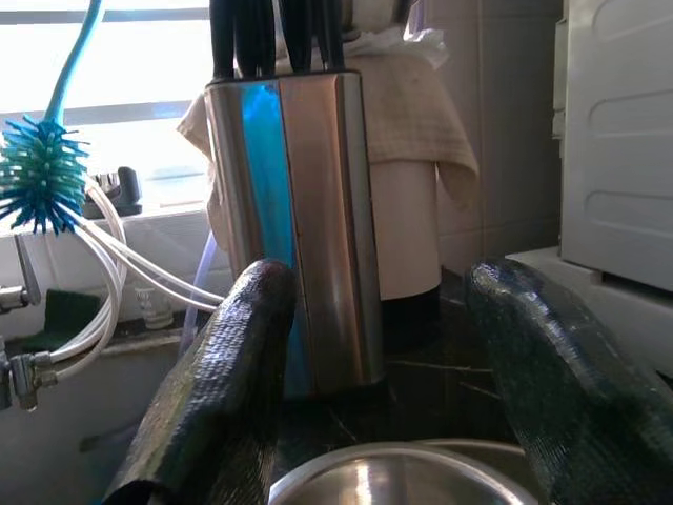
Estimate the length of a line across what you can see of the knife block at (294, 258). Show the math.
True size: about 22.9 cm
Opposite edges: (277, 76), (308, 396)
Apparent size = sqrt((308 - 277)^2 + (396 - 76)^2) = 321 px
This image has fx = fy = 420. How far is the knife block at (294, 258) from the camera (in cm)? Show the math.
Distance from the camera = focal length * true size / apparent size = 420 * 22.9 / 321 = 30.0 cm
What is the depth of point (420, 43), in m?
0.399
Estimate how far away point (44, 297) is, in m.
0.461
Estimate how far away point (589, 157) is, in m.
0.405
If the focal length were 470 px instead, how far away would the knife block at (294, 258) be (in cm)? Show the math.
Distance from the camera = focal length * true size / apparent size = 470 * 22.9 / 321 = 33.5 cm
